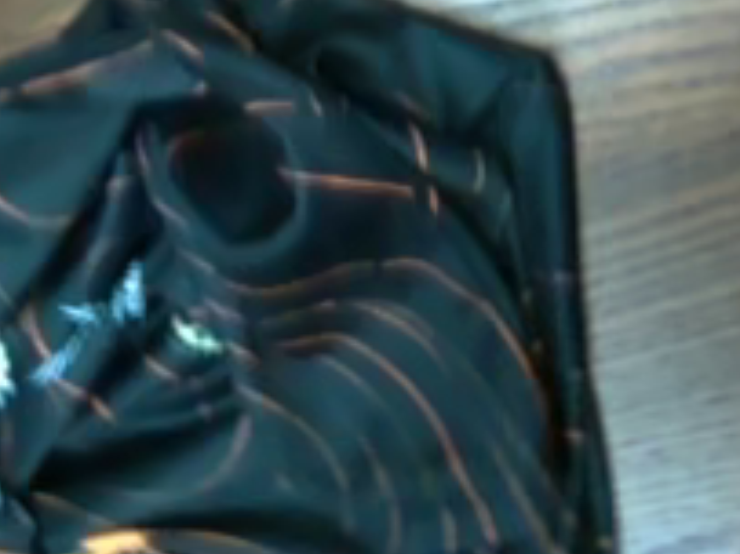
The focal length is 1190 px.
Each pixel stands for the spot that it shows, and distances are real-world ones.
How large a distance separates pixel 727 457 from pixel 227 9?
0.154 m

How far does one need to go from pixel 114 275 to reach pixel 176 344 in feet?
0.074

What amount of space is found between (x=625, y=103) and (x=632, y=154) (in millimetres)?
12

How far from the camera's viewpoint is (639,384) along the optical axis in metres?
0.283

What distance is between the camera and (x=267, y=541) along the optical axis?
299mm

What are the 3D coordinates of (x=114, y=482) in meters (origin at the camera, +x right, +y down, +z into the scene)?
(-0.065, 0.052, 0.301)

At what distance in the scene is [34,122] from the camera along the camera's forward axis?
0.860 ft

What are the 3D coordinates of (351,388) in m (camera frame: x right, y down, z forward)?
(-0.005, 0.025, 0.274)

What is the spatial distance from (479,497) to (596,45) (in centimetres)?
10.5

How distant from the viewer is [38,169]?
26.6 cm

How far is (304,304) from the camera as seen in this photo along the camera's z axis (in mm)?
271

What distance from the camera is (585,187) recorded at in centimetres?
27.3

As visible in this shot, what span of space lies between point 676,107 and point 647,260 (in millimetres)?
35

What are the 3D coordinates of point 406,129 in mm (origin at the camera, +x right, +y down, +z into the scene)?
(8, -34, 268)

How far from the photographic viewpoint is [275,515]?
294 mm

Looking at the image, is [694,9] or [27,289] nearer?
[694,9]

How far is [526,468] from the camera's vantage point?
273mm

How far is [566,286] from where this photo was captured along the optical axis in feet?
0.902

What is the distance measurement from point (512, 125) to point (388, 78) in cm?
3.0

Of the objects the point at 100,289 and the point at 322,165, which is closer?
the point at 322,165
